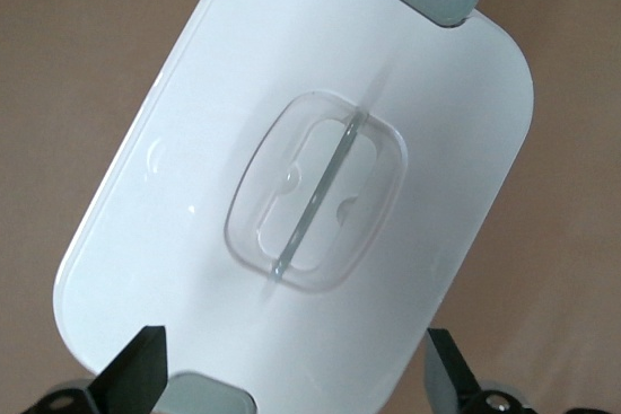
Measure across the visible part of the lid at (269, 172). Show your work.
Actual span ~ 24.3 cm
Endpoints: (141, 105), (457, 271)
Apparent span = sqrt((457 - 141)**2 + (271 - 105)**2) = 357 px
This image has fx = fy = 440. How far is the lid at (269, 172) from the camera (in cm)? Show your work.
Distance = focal length * actual span / apparent span = 440 * 24.3 / 357 = 29.9 cm
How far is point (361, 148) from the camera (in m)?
0.293
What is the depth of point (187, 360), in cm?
28.4
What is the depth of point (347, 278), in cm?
30.2
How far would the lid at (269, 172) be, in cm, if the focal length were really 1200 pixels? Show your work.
Distance = focal length * actual span / apparent span = 1200 * 24.3 / 357 = 81.7 cm
